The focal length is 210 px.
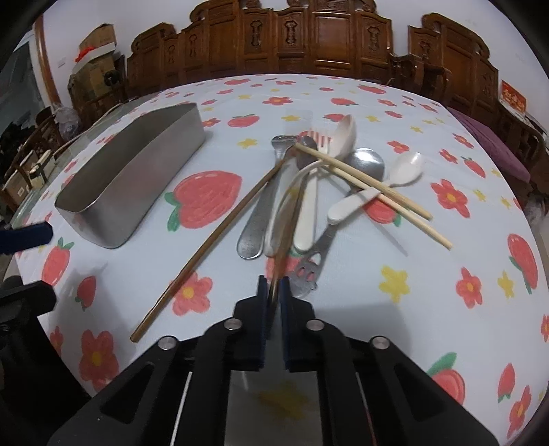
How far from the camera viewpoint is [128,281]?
0.141m

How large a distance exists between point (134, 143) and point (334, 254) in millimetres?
324

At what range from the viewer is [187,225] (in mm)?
171

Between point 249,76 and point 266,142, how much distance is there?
492mm

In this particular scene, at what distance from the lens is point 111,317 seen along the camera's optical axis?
0.121 meters

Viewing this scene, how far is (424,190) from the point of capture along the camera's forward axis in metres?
0.178

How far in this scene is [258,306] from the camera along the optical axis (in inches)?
3.67

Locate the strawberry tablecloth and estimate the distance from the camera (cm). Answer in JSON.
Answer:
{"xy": [394, 308], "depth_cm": 11.4}

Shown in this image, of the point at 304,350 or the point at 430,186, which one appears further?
the point at 430,186

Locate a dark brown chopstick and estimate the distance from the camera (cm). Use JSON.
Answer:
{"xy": [288, 226], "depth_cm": 15.5}

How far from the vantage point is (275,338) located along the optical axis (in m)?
0.112

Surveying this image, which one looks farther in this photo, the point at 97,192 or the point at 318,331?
the point at 97,192

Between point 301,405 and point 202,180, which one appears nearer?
point 301,405

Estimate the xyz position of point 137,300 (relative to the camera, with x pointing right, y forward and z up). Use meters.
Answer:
(-0.103, 0.131, -0.052)

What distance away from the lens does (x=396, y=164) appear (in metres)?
0.198

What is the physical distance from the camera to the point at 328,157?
0.558 feet

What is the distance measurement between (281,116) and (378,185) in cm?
23.2

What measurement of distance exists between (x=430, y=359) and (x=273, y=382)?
0.101 meters

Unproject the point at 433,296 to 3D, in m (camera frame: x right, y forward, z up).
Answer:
(0.114, 0.114, -0.047)
